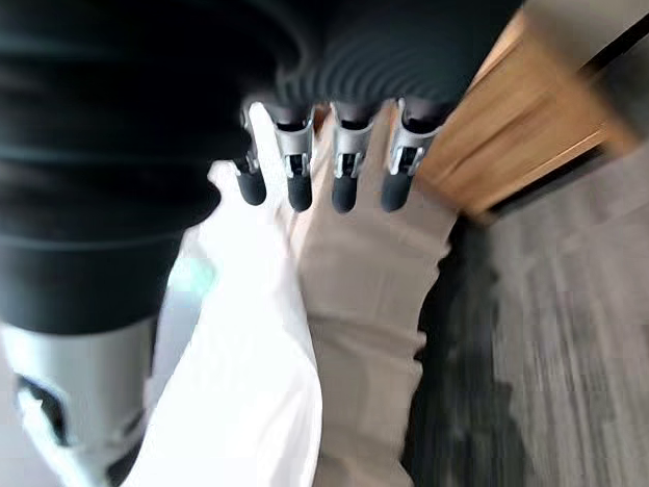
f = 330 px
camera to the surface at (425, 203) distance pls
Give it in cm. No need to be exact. 90 cm
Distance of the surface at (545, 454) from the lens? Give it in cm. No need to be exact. 58 cm
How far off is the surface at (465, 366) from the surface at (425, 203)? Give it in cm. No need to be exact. 42 cm
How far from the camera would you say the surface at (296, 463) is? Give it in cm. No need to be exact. 44 cm
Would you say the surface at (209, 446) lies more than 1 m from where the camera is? no
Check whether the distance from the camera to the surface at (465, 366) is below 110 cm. yes
